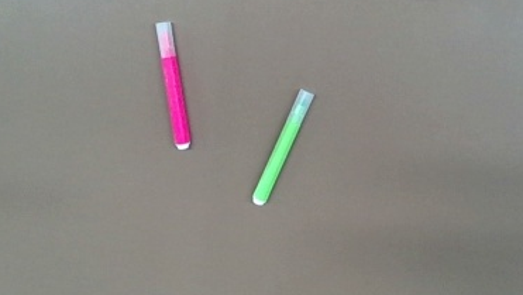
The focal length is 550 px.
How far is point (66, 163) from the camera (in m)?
0.596
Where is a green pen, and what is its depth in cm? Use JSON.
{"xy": [282, 150], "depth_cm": 57.5}
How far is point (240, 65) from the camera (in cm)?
56.8
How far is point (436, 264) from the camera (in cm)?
60.9
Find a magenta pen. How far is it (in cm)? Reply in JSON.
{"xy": [175, 88], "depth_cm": 56.4}
